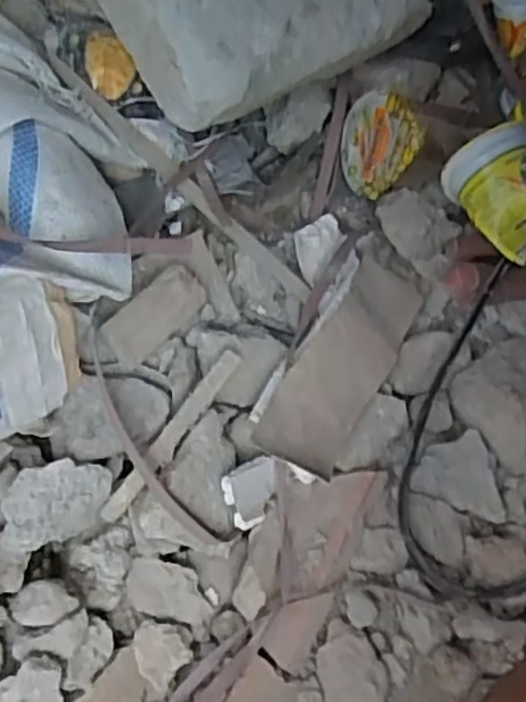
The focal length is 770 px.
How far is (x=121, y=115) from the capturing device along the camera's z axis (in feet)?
1.660

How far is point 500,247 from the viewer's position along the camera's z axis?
0.513 metres

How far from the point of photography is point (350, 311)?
0.505m

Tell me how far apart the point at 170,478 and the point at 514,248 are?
26.7cm

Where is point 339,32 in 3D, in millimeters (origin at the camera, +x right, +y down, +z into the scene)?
(48, -205, 472)

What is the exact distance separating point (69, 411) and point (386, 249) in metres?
0.248

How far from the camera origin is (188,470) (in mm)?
466

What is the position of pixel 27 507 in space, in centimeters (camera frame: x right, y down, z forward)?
(-13.0, 8.4, 42.5)

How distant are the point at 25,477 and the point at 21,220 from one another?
0.147 metres

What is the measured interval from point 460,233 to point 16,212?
12.14 inches

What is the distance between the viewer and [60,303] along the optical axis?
418mm

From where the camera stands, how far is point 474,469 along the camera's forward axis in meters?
0.507

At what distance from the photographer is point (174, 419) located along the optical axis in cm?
47.0

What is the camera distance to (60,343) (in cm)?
42.2

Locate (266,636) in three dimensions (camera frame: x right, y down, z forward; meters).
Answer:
(0.000, 0.164, 0.473)

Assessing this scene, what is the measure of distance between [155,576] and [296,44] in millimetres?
330

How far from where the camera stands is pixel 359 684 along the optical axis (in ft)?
1.540
